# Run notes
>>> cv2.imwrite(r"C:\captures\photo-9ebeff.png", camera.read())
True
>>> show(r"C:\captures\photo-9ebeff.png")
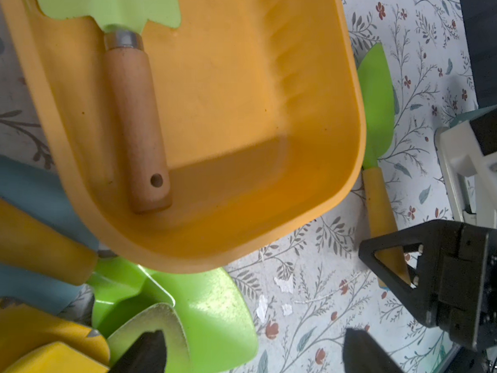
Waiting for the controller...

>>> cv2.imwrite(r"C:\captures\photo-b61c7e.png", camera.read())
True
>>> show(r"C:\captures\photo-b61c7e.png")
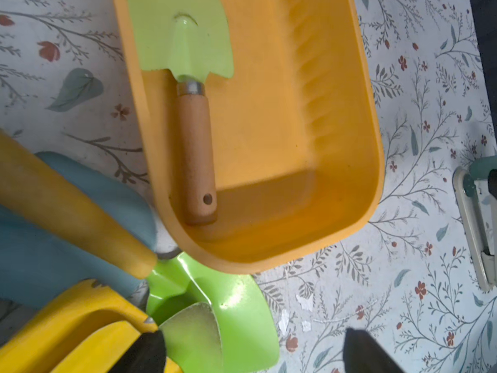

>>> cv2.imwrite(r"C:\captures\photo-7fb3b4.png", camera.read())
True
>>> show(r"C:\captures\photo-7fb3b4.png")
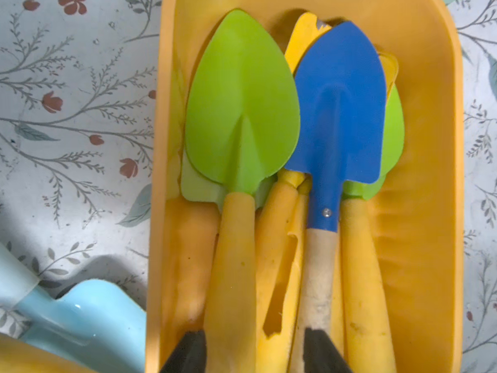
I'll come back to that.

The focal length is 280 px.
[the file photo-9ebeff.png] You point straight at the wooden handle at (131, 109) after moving 2.4 in left and 2.2 in up.
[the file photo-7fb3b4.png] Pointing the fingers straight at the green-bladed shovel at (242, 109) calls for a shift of 0.2 in left and 2.0 in up.
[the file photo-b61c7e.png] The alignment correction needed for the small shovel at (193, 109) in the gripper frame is 1.4 in left and 1.9 in up.
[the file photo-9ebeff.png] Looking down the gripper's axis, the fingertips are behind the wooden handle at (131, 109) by 3.2 in.
